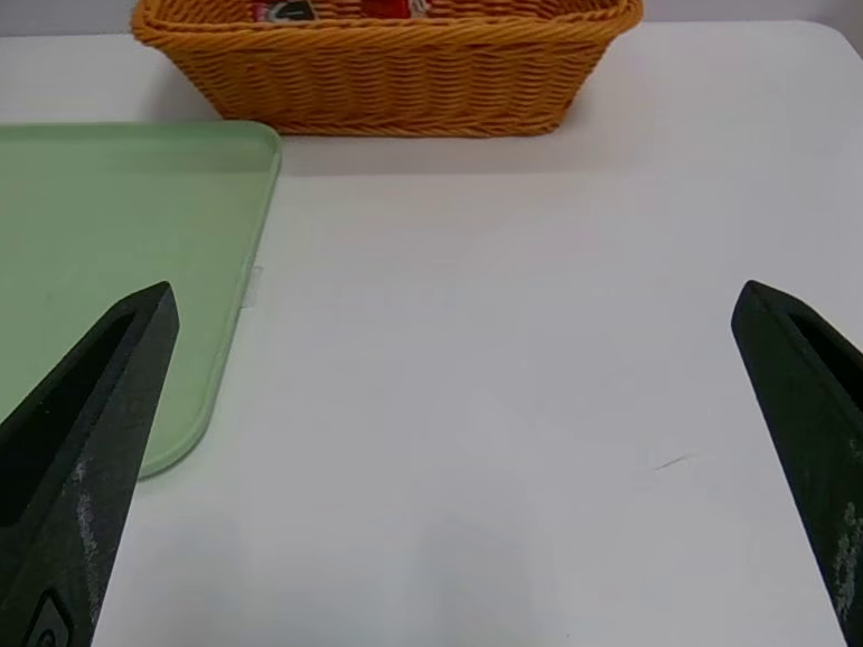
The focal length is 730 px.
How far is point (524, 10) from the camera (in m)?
0.54
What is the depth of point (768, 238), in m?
0.39
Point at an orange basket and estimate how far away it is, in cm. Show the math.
Position in the image: (476, 71)
Endpoints: (134, 33), (621, 33)
Apparent size = 621 - 134 = 487 px
Actual size ≈ 26.8 cm
Distance from the camera = focal length × actual size / apparent size = 730 × 26.8 / 487 = 40.2 cm
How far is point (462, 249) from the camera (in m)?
0.40
